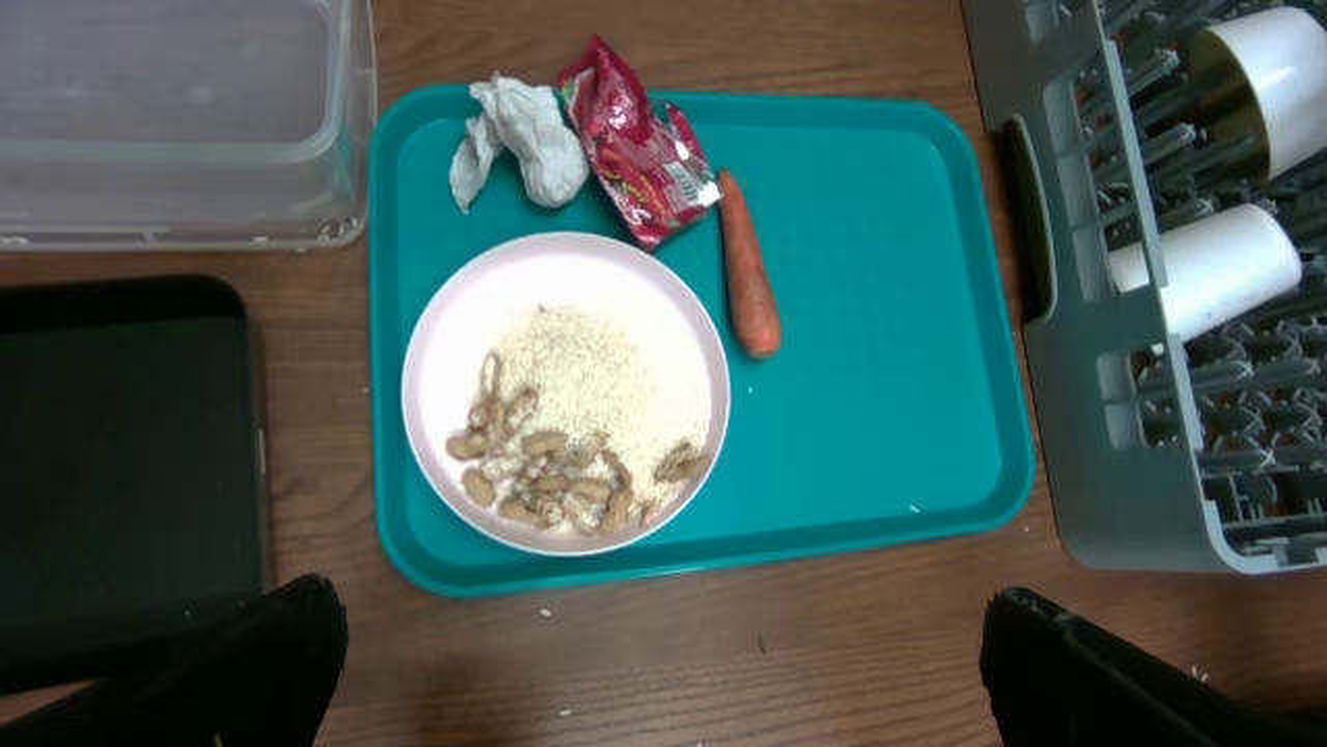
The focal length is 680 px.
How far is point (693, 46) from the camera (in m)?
0.471
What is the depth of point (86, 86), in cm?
37.7
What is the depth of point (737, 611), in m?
0.400
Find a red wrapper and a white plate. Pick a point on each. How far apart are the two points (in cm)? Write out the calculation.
Red wrapper: at (643, 148), depth ≈ 42.6 cm
White plate: at (550, 268), depth ≈ 40.3 cm
Difference across the image ≈ 9.7 cm
Depth difference = 42.6 - 40.3 = 2.3 cm
Straight-line distance = √(difference across the image² + depth difference²) = √(9.7² + 2.3²) = 10.0 cm
